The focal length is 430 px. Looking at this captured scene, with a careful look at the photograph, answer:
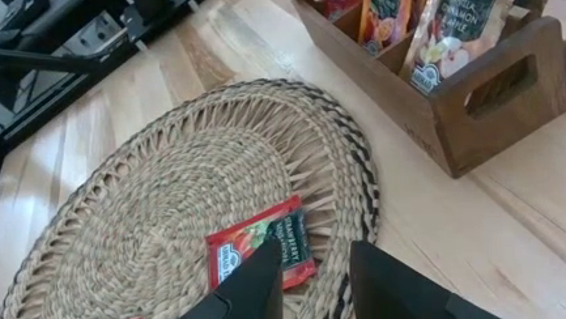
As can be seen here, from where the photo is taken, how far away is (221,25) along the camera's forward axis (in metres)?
0.593

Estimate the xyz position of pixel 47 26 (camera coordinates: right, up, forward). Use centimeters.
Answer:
(-54.5, 30.7, 98.5)

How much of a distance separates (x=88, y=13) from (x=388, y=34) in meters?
0.941

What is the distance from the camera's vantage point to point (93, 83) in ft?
2.323

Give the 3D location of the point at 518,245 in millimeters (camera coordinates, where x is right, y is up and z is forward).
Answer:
(114, -42, 205)

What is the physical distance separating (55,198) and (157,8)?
355 mm

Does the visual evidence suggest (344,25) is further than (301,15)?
No

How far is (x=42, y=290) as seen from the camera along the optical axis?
370 mm

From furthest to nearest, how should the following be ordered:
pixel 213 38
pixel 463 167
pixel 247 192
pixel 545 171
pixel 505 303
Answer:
1. pixel 213 38
2. pixel 247 192
3. pixel 463 167
4. pixel 545 171
5. pixel 505 303

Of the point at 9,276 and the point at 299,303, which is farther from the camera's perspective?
the point at 9,276

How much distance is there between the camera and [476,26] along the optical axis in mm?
222

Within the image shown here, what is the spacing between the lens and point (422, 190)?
0.253m

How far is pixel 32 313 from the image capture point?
0.357 meters

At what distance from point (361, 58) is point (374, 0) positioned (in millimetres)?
54

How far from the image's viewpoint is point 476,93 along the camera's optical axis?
0.226m

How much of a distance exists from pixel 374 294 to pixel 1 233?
1.867ft

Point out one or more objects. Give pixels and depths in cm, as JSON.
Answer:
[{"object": "tray", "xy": [511, 88], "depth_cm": 22.6}]

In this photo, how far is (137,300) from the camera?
30.2 centimetres
